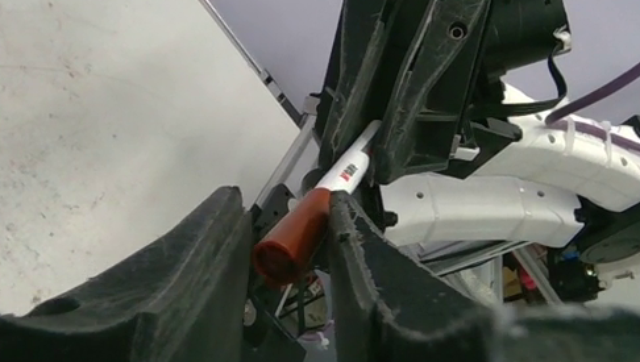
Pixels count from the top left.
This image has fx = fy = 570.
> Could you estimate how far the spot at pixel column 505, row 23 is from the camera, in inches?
about 12.6 inches
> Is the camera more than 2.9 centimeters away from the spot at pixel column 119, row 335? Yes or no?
yes
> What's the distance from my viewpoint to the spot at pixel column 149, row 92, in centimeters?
about 56.3 centimeters
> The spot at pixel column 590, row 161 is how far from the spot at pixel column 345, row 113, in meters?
about 0.319 meters
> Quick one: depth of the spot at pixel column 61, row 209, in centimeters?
about 43.3 centimeters
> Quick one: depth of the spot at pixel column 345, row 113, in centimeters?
about 21.2 centimeters
